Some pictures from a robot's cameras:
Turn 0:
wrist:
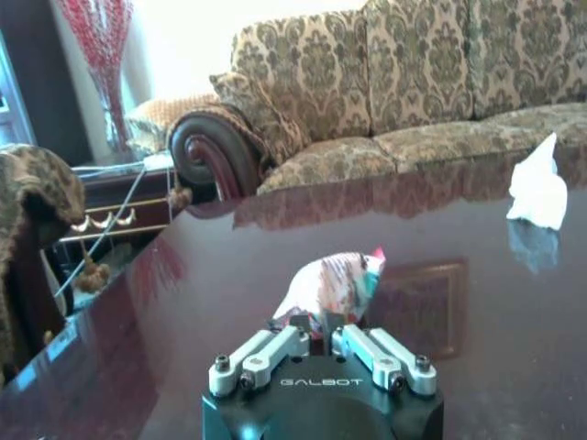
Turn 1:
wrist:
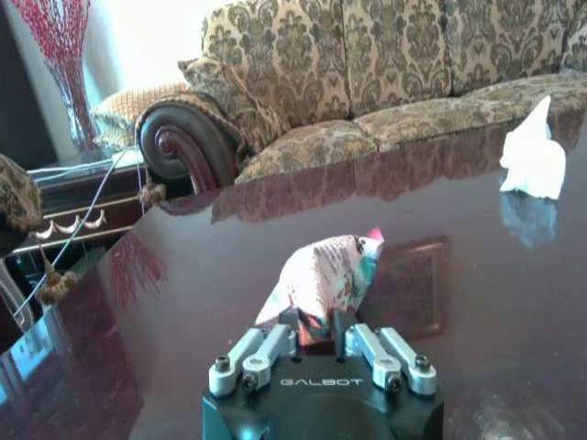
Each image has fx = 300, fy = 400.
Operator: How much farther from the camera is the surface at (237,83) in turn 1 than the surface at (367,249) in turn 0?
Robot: 0.79 metres
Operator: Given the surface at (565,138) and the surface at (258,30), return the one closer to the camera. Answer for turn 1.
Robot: the surface at (565,138)
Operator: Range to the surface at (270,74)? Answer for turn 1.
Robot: 1.51 metres
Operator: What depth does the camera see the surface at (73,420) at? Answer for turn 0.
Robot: 0.24 metres
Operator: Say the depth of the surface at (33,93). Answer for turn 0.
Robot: 1.70 metres
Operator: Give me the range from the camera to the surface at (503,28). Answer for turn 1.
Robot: 1.43 metres
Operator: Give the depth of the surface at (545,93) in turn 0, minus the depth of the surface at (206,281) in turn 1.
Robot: 1.11 metres
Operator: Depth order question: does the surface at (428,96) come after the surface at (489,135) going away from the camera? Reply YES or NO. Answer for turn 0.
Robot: YES
